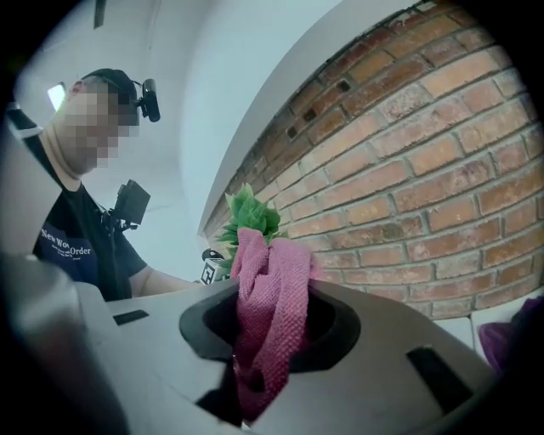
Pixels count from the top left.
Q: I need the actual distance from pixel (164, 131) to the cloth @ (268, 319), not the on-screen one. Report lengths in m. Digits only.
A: 2.75
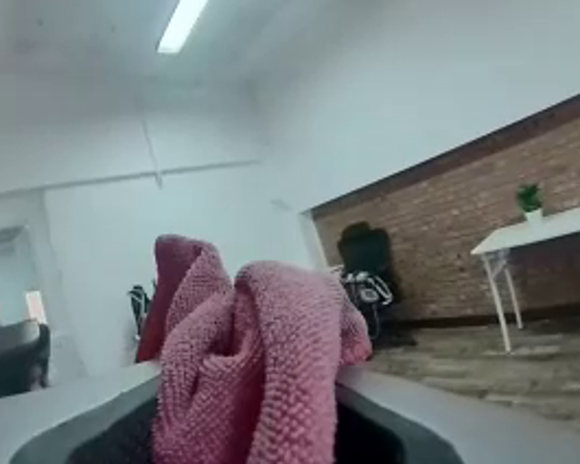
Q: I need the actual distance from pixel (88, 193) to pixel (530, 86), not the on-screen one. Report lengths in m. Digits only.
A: 3.59
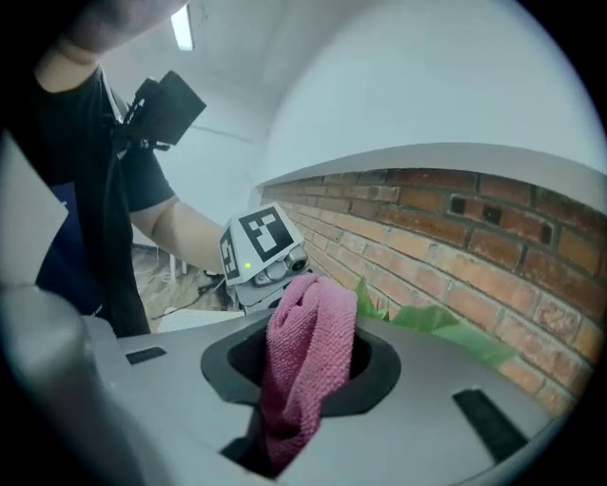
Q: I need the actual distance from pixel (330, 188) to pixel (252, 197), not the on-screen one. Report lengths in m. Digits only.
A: 2.00
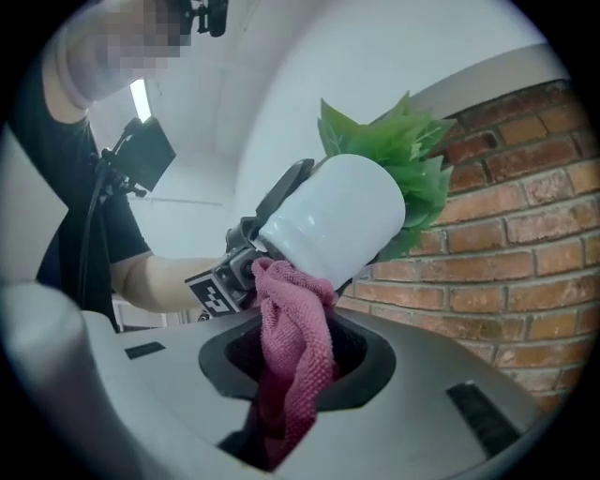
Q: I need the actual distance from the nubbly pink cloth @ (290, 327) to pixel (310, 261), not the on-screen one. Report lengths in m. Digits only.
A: 0.04
